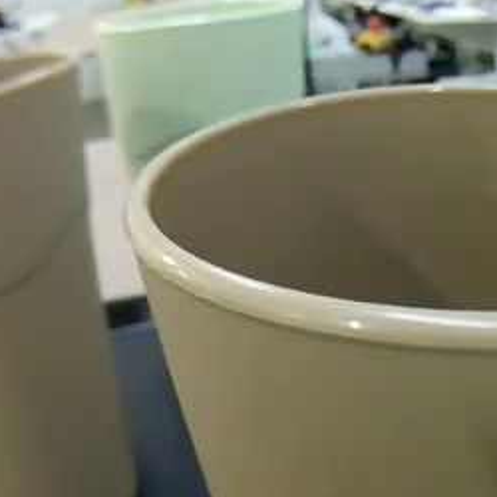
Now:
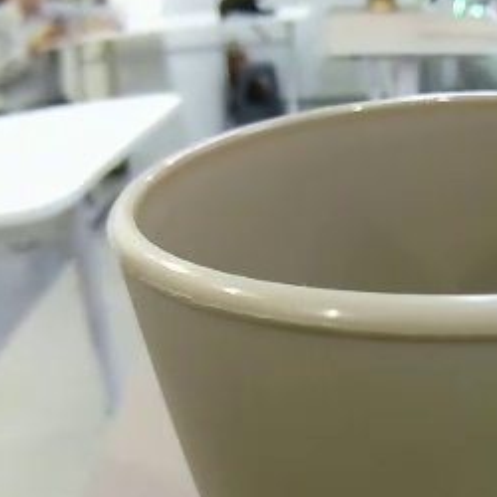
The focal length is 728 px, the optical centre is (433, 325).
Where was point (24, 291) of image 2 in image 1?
out of view
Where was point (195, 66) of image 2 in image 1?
out of view
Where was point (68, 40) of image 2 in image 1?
out of view
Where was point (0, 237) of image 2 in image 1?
out of view
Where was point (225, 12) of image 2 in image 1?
out of view
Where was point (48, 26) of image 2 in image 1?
out of view
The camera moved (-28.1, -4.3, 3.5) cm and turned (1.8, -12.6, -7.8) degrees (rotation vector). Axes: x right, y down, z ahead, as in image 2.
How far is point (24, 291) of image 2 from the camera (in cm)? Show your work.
Same point in image 1: out of view, so can't triangulate
Depth ≈ 238.9 cm
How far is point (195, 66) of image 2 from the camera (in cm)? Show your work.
Same point in image 1: out of view, so can't triangulate
Depth ≈ 356.0 cm
